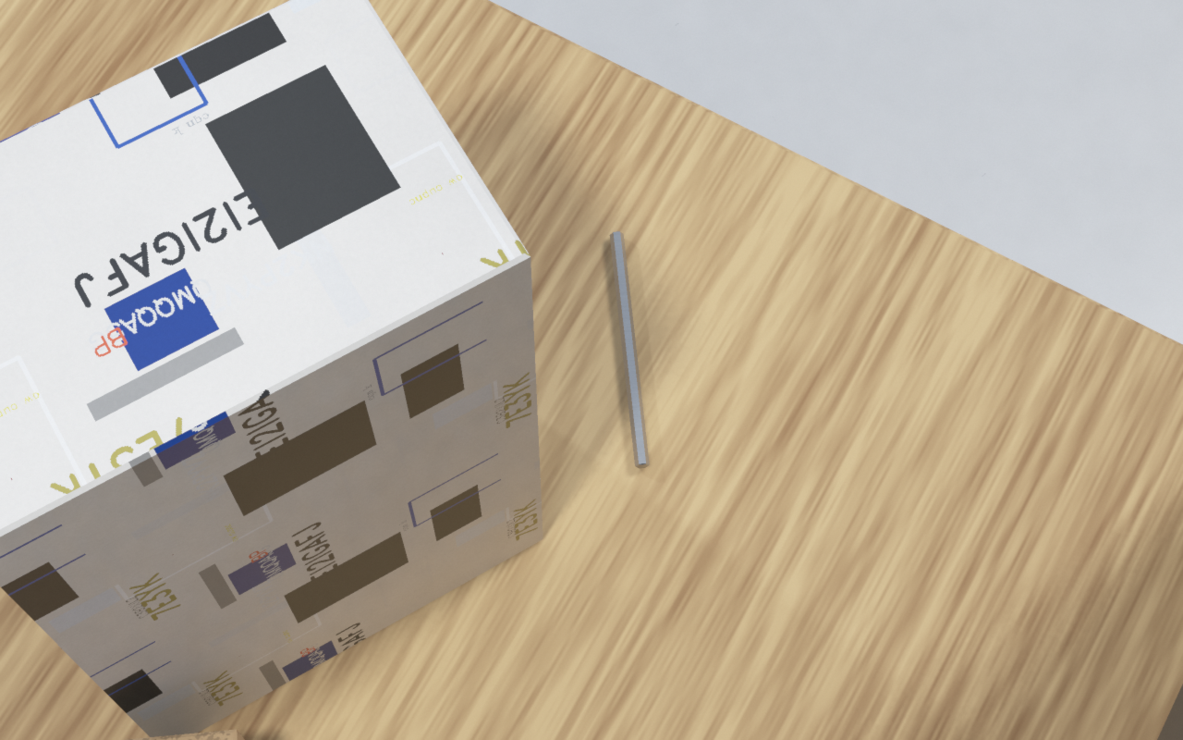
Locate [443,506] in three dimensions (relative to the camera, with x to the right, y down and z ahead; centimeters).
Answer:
(-3.2, 2.9, 42.4)

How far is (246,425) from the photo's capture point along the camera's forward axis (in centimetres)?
33.2

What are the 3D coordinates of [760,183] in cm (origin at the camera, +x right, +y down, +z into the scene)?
(4.4, -4.9, 52.5)

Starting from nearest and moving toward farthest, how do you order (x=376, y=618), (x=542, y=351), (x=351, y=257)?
(x=351, y=257), (x=376, y=618), (x=542, y=351)

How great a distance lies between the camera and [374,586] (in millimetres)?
447

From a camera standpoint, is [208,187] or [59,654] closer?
[208,187]

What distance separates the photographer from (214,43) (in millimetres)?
349

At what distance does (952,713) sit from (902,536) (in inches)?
1.77

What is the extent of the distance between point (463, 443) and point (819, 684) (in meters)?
0.128

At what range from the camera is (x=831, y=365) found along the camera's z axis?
506 mm

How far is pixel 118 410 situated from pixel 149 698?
0.124 m

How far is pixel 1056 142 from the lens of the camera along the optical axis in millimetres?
1591

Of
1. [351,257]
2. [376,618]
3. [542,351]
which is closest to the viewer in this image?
[351,257]

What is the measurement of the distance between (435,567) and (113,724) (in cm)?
8.7

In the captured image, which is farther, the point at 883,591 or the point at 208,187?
the point at 883,591

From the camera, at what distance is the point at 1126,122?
1599 millimetres

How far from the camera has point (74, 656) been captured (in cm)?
38.1

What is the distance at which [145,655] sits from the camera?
1.321 ft

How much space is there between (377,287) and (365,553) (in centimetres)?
10.6

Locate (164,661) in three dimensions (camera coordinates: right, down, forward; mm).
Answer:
(-88, 60, 412)

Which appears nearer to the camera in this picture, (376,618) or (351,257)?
(351,257)

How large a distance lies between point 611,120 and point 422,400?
18.5 cm

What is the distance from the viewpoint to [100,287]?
1.088ft
